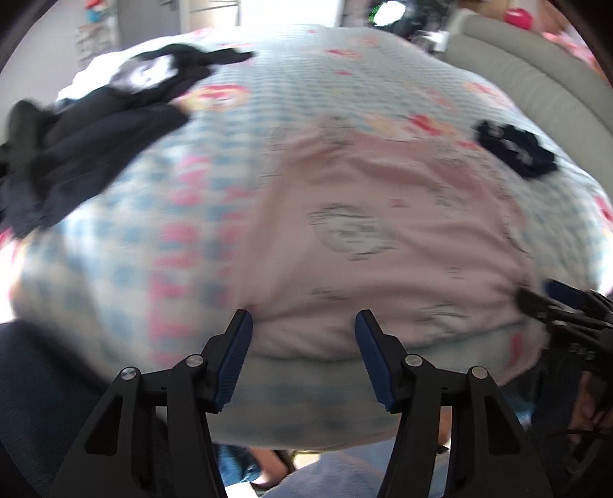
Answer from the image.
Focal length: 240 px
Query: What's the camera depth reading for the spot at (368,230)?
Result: 137 mm
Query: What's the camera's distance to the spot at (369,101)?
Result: 312 mm
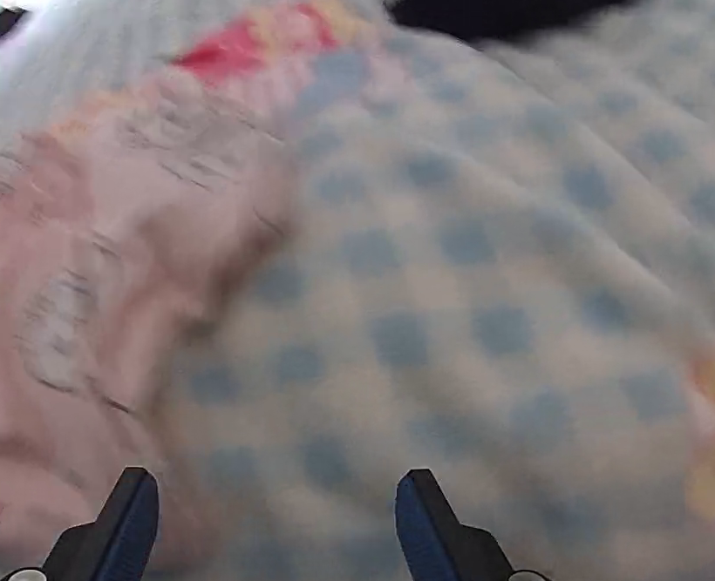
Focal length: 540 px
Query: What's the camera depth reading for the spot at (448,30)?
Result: 248 mm
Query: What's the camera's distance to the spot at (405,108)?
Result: 202 mm
